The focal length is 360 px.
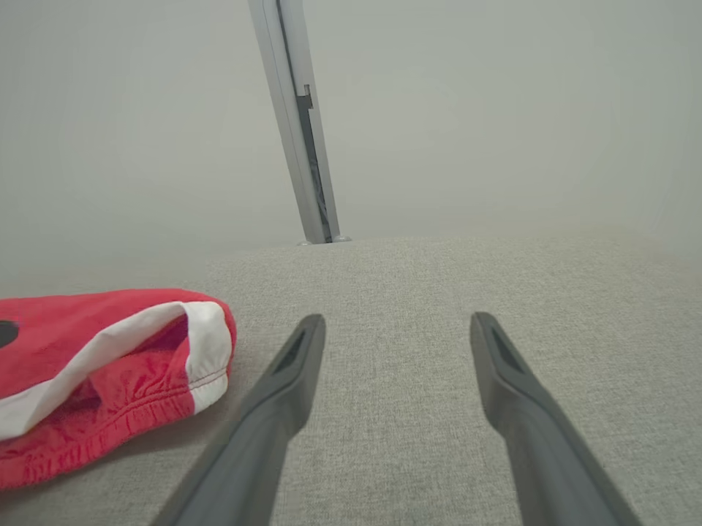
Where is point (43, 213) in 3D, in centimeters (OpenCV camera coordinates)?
(-55.7, -8.8, 71.1)

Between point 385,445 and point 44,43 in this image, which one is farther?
point 44,43

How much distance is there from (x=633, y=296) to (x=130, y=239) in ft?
2.605

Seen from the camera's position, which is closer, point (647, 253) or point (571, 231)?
point (647, 253)

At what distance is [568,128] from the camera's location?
594 mm

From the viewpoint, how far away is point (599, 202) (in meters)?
0.648

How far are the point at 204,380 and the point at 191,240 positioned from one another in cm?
60.3

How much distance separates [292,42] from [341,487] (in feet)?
2.011

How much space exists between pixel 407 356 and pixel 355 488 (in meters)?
0.086

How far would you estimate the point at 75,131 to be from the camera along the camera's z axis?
0.642 m

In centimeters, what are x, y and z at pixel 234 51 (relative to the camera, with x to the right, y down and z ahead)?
(-17.3, -31.6, 58.1)

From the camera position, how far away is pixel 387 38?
22.23 inches

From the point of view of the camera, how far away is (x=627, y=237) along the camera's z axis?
33.9 cm

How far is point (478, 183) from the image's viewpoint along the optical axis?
0.654 meters

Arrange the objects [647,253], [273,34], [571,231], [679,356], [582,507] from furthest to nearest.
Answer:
[273,34] > [571,231] > [647,253] > [679,356] > [582,507]

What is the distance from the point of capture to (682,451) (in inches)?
5.62

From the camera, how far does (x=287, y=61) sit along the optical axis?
59.1 centimetres

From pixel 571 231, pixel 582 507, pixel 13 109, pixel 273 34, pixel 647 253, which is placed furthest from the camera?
pixel 13 109

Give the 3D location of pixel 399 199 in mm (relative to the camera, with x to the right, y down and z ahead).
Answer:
(91, -118, 680)

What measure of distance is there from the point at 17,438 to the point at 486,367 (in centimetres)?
23.5

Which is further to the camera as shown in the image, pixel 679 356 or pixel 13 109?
pixel 13 109

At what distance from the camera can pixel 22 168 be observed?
67.3 centimetres

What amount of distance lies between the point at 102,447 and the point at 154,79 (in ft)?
1.944
